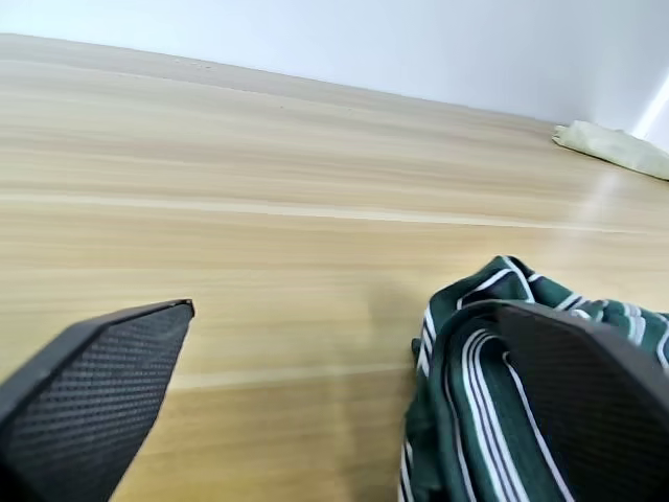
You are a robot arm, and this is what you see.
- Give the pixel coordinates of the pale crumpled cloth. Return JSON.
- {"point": [617, 146]}
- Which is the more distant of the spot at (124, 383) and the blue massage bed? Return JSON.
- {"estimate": null}
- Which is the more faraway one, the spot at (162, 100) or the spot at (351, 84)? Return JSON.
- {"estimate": "spot at (351, 84)"}
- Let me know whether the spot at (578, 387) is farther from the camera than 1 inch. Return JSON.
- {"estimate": true}
